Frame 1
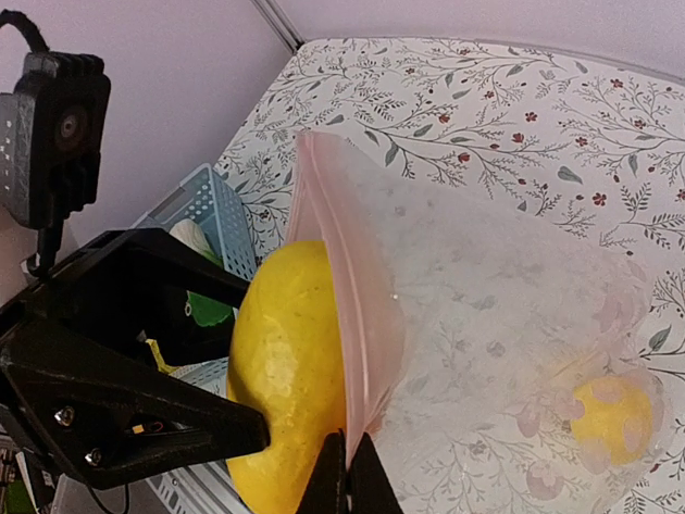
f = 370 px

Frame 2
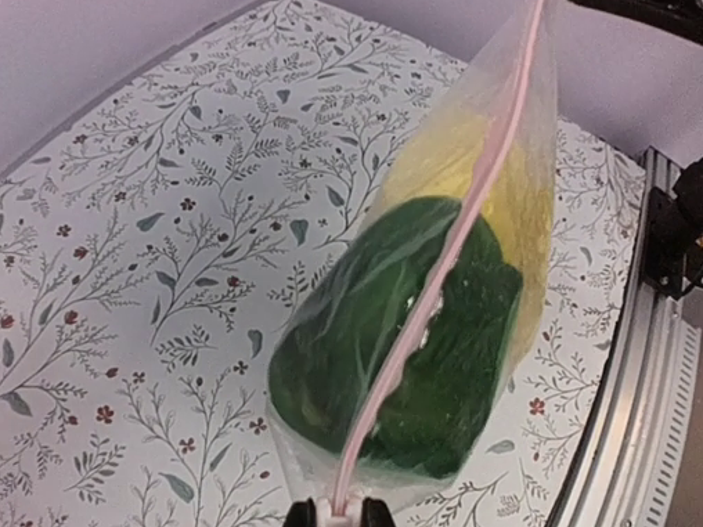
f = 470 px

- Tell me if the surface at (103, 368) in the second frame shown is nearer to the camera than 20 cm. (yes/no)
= No.
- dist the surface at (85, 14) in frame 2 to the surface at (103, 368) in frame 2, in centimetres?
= 44.4
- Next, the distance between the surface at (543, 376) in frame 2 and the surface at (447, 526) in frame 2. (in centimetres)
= 17.7
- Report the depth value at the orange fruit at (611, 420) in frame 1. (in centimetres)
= 23.3
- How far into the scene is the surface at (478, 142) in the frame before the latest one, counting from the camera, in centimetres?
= 42.7
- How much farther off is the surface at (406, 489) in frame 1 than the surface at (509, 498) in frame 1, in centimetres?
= 4.4
